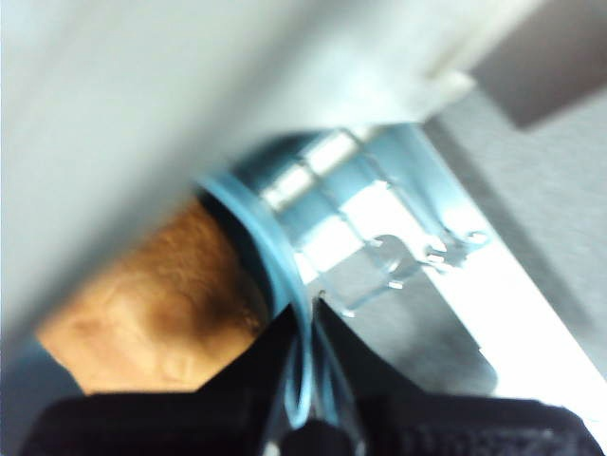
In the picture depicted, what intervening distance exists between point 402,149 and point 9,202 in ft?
0.470

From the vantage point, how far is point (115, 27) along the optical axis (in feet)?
0.240

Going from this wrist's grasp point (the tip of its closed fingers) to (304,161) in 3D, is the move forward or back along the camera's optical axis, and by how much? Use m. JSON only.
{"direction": "forward", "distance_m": 0.066}

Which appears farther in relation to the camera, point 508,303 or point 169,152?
point 508,303

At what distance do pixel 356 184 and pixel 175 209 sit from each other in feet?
0.340

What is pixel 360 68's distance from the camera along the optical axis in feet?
0.337

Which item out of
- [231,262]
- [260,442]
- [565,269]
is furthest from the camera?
[565,269]

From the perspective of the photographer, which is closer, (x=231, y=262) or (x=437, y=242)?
(x=231, y=262)

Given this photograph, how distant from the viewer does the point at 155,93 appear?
0.081 m

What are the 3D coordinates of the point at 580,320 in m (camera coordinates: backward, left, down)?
(-0.216, -0.136, 0.047)

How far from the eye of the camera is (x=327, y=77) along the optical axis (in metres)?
0.099

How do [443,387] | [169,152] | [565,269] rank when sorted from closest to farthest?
1. [169,152]
2. [565,269]
3. [443,387]

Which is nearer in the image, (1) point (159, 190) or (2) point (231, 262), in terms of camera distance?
(1) point (159, 190)

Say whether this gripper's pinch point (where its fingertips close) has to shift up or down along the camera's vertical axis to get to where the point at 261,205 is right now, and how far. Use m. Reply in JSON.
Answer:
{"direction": "up", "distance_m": 0.032}

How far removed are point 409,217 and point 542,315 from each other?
68mm

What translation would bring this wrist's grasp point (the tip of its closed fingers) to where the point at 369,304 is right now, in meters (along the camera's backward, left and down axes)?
(-0.118, -0.035, 0.020)

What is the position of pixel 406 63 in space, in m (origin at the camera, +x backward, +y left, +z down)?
(-0.111, -0.025, -0.042)

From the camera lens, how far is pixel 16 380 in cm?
15.0

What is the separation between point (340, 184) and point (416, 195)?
35 millimetres

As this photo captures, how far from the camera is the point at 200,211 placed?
12.0cm

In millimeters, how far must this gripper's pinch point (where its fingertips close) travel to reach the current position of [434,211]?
83

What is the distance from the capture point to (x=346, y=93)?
0.359 feet

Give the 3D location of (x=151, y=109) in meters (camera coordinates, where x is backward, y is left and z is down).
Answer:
(-0.083, 0.031, -0.023)

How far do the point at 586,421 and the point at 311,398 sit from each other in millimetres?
134

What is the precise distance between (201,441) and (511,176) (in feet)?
0.662

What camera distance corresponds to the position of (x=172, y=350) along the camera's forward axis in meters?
0.112

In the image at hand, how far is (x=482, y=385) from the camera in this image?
0.786 feet
